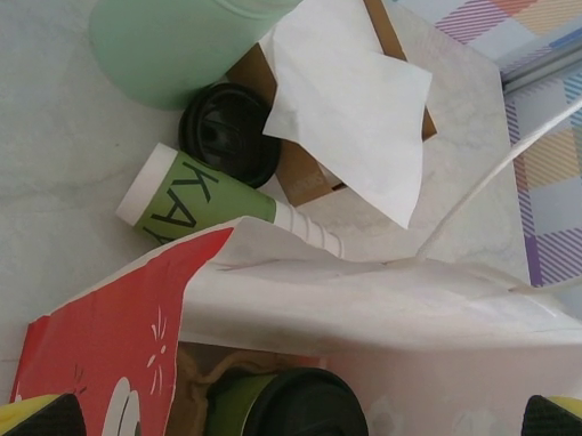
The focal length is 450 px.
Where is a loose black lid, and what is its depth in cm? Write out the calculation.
Pixel: (228, 135)
Edge pixels: (187, 107), (279, 151)
Apparent size = sqrt((279 - 187)^2 + (151 - 107)^2) = 102 px
True size: about 8.9 cm
Depth = focal length * true size / apparent size = 450 * 8.9 / 102 = 39.3 cm
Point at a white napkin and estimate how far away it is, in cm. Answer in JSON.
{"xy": [346, 101], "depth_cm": 45.7}
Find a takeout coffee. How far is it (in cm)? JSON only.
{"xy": [299, 430], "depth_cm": 25.4}
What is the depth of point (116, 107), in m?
0.351
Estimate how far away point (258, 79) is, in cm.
39.2
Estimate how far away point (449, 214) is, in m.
0.612
